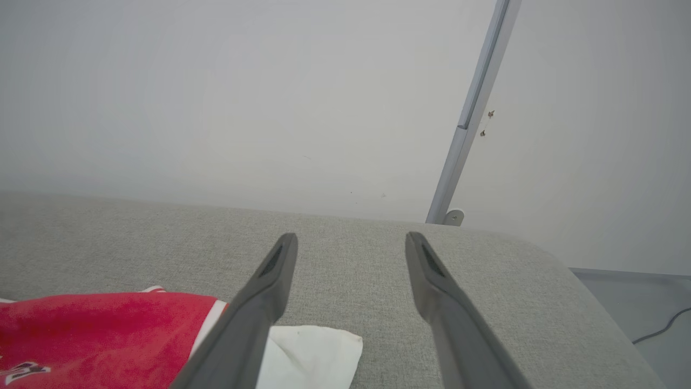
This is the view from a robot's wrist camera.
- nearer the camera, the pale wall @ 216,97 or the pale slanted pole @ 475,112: The pale wall.
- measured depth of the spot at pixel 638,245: 69 centimetres.
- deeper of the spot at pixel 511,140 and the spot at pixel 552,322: The spot at pixel 511,140.
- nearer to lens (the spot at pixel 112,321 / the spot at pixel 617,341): The spot at pixel 112,321.
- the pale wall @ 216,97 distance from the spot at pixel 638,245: 107 centimetres.
